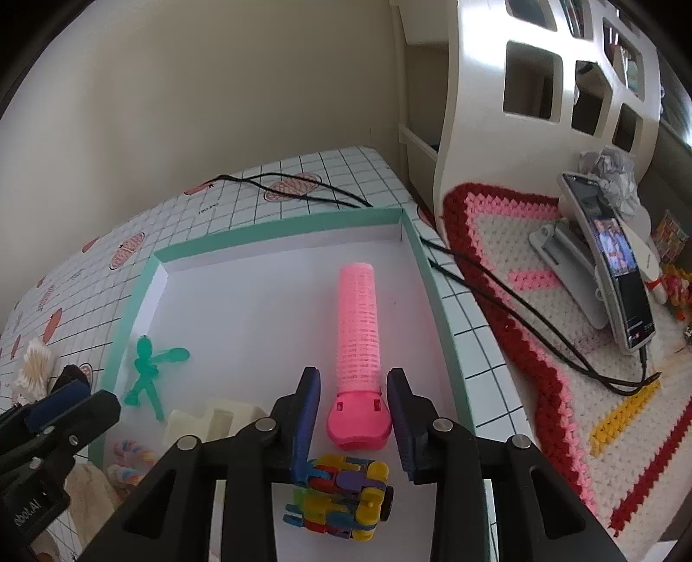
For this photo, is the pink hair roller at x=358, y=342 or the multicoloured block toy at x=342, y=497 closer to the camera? The multicoloured block toy.
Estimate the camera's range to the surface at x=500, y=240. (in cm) 20.7 cm.
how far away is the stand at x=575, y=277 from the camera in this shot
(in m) 0.177 m.
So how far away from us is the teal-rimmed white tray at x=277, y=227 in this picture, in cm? 20.0 cm.
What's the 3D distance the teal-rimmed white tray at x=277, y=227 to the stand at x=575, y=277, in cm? 26.5 cm.
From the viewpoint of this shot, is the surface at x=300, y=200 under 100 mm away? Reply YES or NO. NO.
